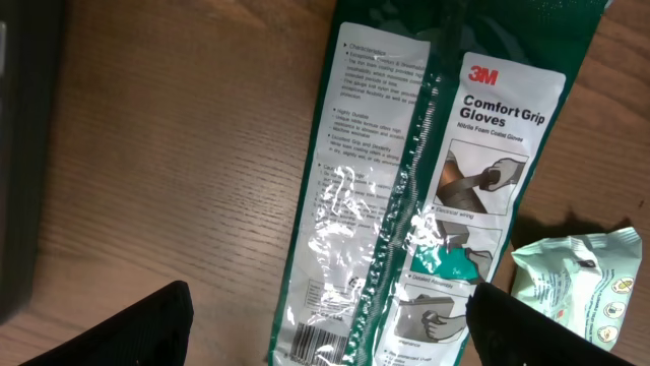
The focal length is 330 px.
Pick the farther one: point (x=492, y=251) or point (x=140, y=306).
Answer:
point (x=492, y=251)
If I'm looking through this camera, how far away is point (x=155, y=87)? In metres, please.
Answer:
0.200
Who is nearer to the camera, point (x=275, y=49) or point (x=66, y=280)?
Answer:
point (x=275, y=49)
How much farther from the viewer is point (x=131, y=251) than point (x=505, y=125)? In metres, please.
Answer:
0.049
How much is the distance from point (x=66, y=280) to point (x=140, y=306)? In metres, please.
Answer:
0.228
